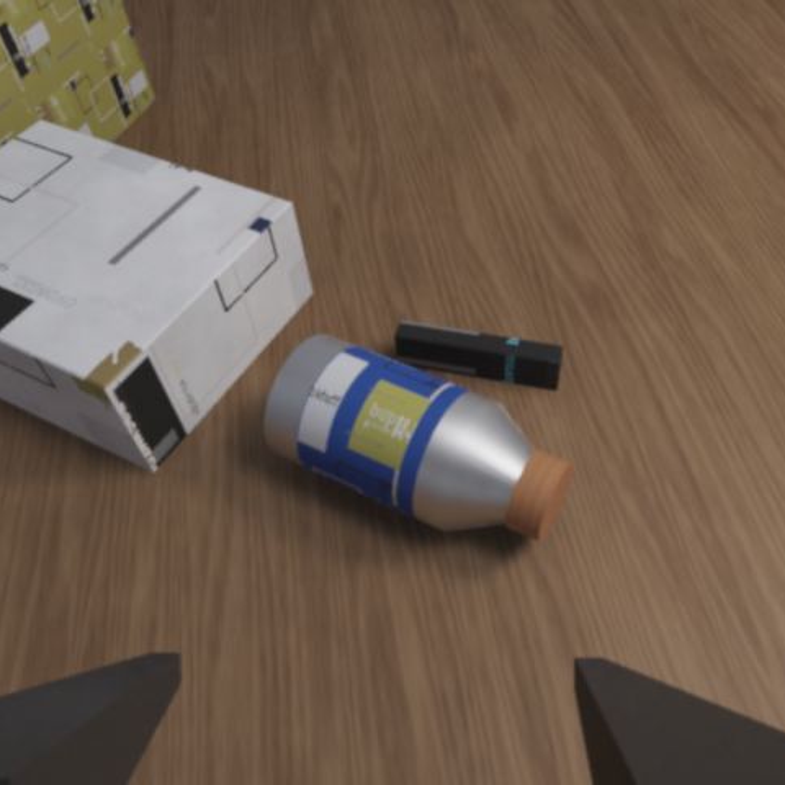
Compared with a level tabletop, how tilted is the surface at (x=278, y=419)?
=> 59 degrees.
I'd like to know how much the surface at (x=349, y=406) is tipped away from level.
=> 25 degrees.
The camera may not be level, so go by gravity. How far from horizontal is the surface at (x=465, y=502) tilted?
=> 70 degrees.
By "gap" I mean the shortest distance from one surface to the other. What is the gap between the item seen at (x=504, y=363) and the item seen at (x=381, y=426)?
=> 2.3 cm.
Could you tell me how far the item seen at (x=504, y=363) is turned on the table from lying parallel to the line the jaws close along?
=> 13 degrees.
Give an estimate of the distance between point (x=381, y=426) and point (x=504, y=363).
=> 8.2 cm.
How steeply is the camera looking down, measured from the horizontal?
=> 51 degrees.
